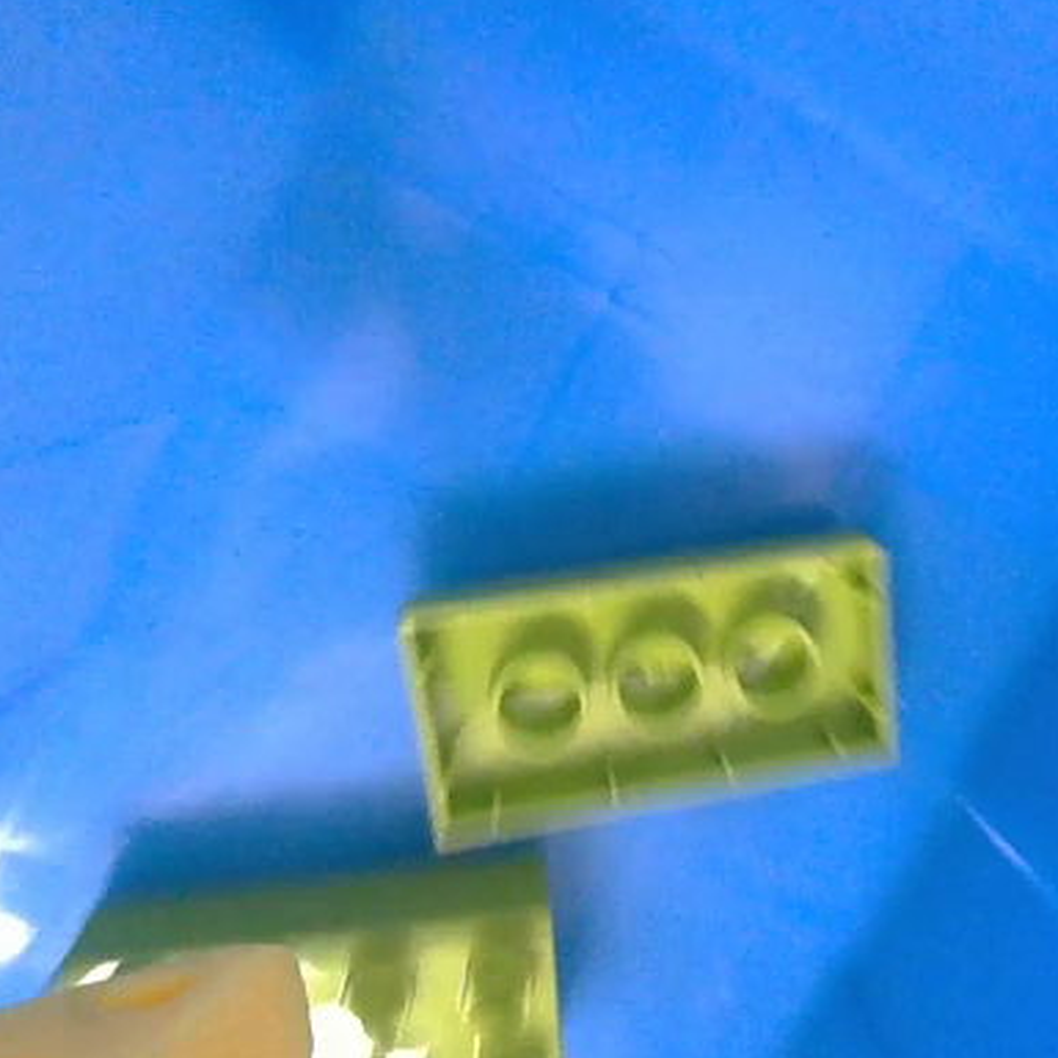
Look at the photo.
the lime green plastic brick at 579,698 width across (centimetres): 3.2
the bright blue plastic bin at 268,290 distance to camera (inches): 5.4
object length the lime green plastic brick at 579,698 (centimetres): 6.4
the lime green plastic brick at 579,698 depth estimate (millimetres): 146
